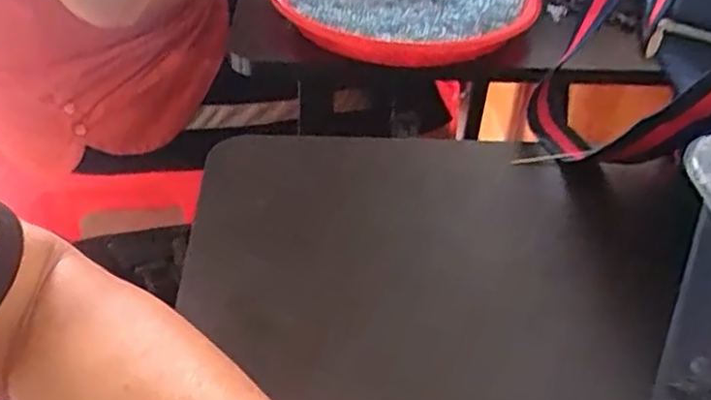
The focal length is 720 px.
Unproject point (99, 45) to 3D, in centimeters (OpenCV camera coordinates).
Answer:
(-28.9, -17.5, 79.7)

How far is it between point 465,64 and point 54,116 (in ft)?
1.624

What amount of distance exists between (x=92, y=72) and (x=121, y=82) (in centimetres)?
3.4

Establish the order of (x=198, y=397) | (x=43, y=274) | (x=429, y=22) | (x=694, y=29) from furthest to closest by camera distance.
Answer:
1. (x=429, y=22)
2. (x=694, y=29)
3. (x=43, y=274)
4. (x=198, y=397)

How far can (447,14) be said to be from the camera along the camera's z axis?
2.185 ft

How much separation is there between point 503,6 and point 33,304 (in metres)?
0.500

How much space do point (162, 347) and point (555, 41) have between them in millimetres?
514

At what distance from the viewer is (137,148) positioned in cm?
86.9

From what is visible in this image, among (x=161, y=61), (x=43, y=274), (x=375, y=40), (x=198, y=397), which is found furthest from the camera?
(x=161, y=61)

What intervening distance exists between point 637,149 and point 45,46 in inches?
25.14

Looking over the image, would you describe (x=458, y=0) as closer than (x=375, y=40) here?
No

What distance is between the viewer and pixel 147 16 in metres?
0.773

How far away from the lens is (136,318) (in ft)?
1.020

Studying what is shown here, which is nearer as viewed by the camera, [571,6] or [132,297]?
[132,297]

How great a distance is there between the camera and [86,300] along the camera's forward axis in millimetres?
318

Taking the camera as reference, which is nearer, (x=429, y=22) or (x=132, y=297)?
(x=132, y=297)

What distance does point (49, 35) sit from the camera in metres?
0.785

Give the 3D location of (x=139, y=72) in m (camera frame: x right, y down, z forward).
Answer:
(-0.250, -0.148, 0.823)

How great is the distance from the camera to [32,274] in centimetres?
32.8

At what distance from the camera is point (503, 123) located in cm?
69.6

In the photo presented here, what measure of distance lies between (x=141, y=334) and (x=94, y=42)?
22.97 inches

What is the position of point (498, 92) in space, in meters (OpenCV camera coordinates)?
(0.127, -0.096, 0.648)

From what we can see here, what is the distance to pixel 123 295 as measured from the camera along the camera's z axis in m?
0.325
